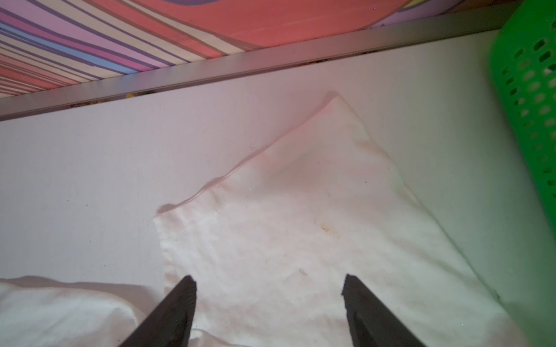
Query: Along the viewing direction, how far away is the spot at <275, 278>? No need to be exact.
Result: about 0.16m
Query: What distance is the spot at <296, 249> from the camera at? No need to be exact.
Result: about 0.16m
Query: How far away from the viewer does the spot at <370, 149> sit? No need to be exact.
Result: about 0.17m
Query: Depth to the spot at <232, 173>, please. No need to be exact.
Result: about 0.17m
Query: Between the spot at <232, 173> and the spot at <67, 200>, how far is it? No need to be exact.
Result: about 0.16m
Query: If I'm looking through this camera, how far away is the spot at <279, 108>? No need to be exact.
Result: about 0.18m
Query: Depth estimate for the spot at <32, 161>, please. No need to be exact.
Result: about 0.19m
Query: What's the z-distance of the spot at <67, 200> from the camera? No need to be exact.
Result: about 0.18m
